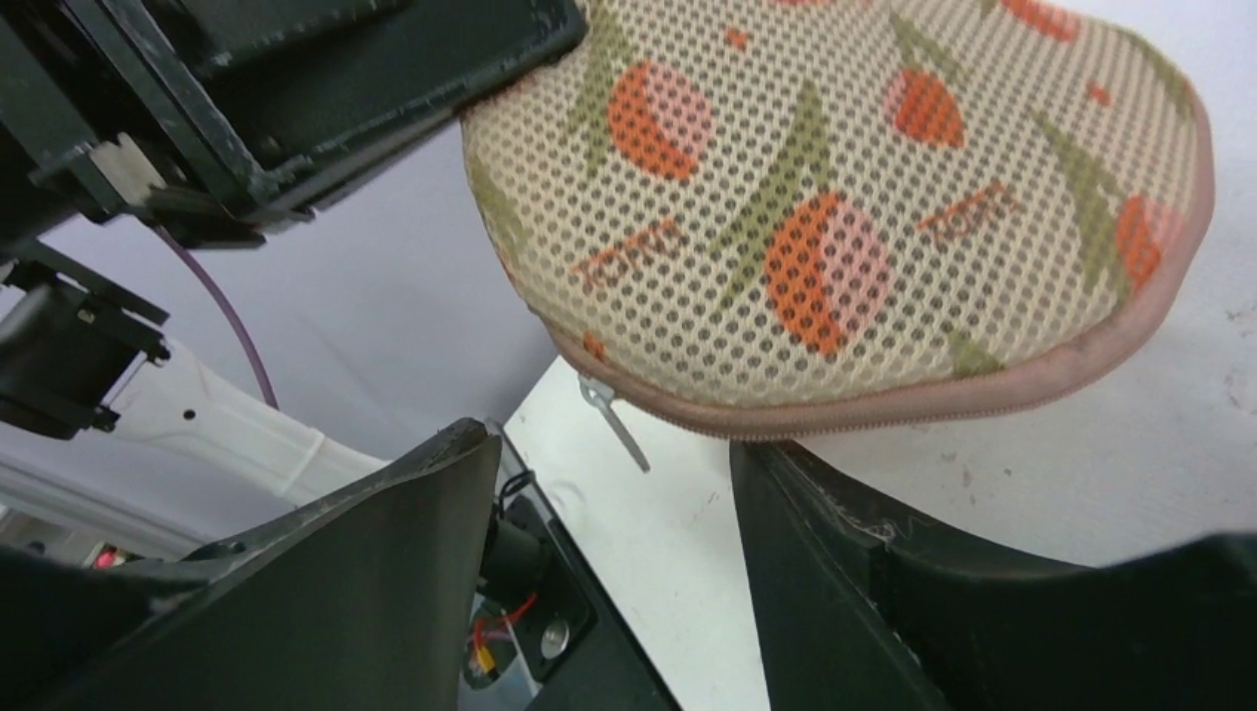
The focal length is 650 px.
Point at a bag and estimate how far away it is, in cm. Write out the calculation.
Location: (848, 206)
Endpoints: (483, 219), (1208, 219)
Apparent size = 1208 - 483 = 725 px
Physical size ≈ 14.0 cm
Depth = focal length * physical size / apparent size = 650 * 14.0 / 725 = 12.6 cm
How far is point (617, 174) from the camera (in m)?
0.13
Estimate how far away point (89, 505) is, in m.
0.62
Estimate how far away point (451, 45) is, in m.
0.14
